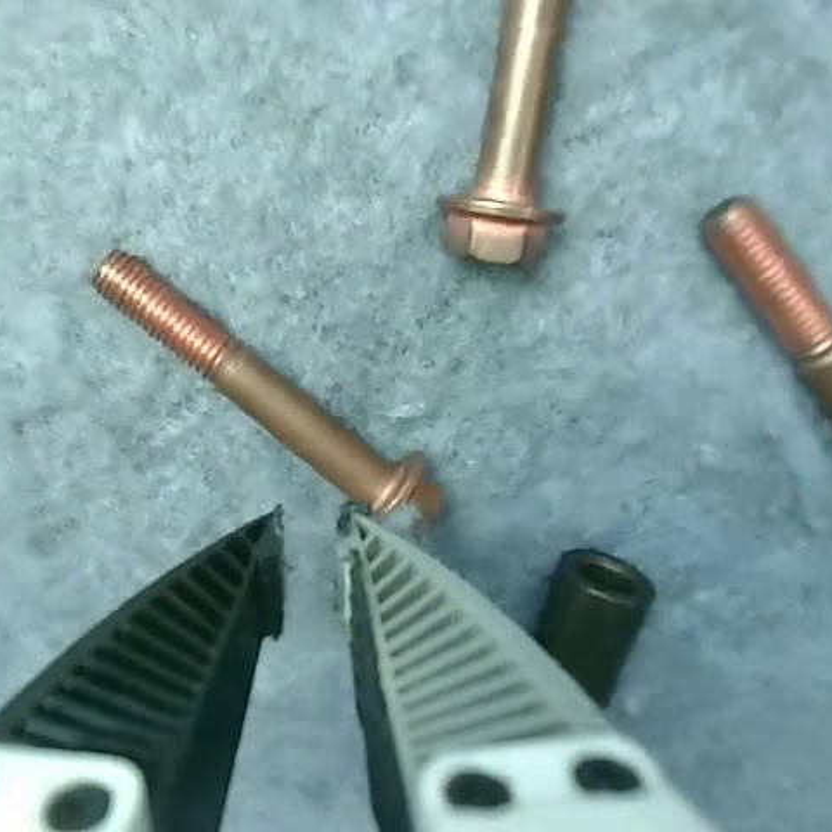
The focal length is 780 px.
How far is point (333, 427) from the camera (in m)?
0.14
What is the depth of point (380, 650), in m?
0.09
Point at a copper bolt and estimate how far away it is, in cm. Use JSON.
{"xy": [260, 389], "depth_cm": 14.1}
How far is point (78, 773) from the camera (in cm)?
7.4
